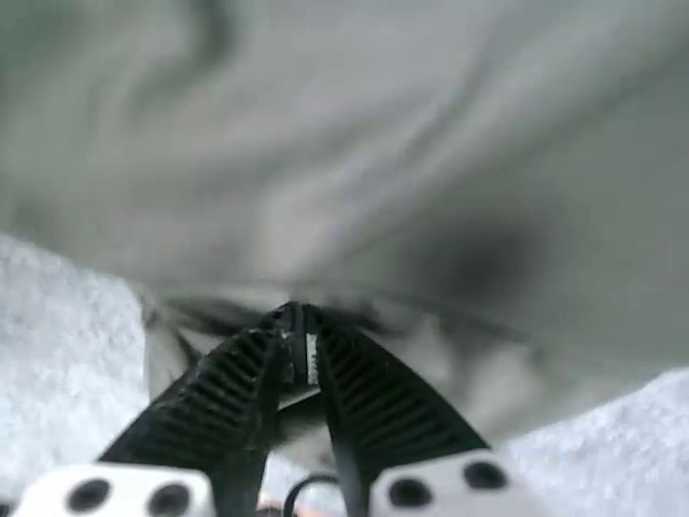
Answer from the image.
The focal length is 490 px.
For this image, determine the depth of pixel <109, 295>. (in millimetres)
137 mm

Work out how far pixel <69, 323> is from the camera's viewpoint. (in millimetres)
144 mm

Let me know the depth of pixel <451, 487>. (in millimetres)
74 mm

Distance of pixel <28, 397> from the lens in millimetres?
166 mm

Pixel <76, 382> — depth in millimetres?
159 mm

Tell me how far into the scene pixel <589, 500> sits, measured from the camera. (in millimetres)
188 mm

